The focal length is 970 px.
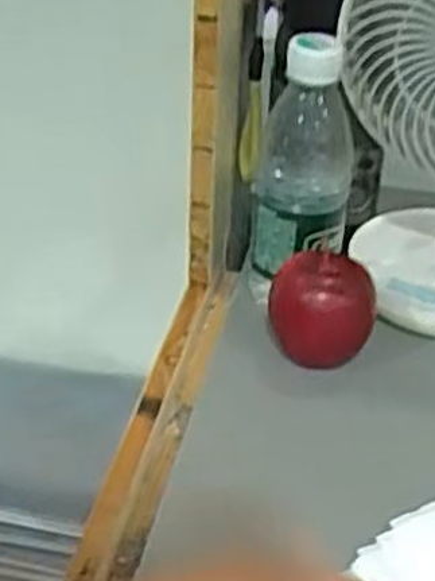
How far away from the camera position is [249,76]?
678mm

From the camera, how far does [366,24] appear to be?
22.47 inches

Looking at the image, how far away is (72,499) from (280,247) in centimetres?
23.5

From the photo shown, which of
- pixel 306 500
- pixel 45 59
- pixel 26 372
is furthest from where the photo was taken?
pixel 45 59

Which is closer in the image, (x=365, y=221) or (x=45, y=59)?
(x=365, y=221)

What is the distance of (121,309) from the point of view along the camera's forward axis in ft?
2.997

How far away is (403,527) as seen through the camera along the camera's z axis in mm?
477

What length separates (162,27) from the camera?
878mm

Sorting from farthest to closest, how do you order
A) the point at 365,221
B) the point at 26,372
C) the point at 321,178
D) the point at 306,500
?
1. the point at 26,372
2. the point at 365,221
3. the point at 321,178
4. the point at 306,500

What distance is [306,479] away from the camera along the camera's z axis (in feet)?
1.763

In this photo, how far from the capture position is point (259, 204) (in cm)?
61.0

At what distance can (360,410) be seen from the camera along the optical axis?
561 mm

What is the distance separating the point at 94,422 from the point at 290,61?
1.039 feet

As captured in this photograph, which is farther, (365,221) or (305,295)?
(365,221)

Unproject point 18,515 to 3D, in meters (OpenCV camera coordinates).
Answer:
(-0.140, 0.158, 0.677)

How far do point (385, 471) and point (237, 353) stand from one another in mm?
133

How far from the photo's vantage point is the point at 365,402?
56.6 centimetres

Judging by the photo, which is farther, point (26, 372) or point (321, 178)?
point (26, 372)

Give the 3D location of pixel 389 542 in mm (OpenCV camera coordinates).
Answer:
(85, 124, 471)

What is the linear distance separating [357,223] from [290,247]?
0.108 m

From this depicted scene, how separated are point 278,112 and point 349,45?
0.063 metres

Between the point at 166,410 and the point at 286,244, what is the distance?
0.131m

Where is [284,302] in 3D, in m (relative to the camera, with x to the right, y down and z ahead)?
(0.040, 0.007, 0.578)
